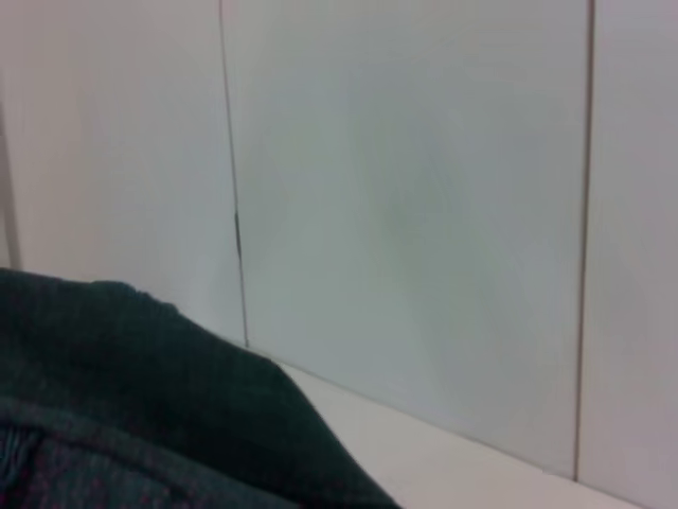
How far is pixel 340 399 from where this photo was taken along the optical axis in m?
0.578

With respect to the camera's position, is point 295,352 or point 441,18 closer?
point 441,18

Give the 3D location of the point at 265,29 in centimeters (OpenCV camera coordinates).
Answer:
(-6.9, -19.4, 55.2)

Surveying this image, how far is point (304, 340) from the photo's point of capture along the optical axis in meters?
0.600

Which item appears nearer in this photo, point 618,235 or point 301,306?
point 618,235

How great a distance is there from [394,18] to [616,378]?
10.97 inches

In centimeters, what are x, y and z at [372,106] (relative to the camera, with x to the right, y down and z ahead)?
(2.0, -11.2, 48.2)

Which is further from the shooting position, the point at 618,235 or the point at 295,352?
the point at 295,352

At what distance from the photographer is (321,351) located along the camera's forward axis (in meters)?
0.585

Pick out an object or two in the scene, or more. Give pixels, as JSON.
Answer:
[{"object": "pale panelled wall", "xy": [403, 212]}]

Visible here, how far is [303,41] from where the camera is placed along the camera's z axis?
52.2cm

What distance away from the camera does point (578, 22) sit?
0.358 metres

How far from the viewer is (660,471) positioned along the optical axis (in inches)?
14.78

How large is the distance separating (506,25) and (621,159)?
4.21 inches

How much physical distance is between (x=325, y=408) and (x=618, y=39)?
0.369m

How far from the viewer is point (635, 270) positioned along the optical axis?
36.4cm

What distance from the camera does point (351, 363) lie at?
559 millimetres

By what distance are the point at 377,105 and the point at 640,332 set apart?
9.40 inches
